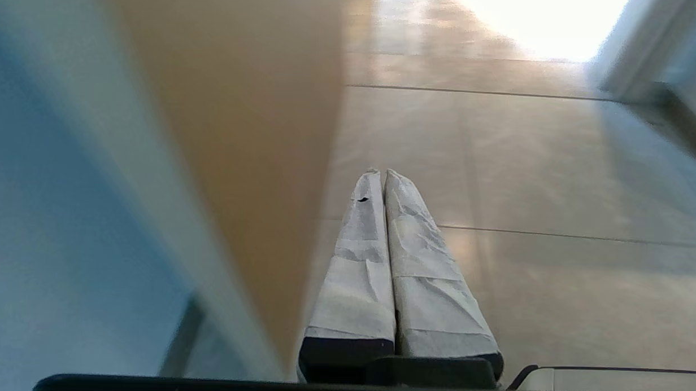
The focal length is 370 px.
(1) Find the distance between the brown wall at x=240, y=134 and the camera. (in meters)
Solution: 0.368 m
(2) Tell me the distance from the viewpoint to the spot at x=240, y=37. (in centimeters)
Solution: 35.3 cm
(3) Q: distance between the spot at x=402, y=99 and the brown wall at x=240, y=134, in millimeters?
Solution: 1057 mm
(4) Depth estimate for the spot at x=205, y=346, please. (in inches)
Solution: 29.5 in
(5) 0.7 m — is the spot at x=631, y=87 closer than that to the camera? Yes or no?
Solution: No
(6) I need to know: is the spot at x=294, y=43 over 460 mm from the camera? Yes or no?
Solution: Yes
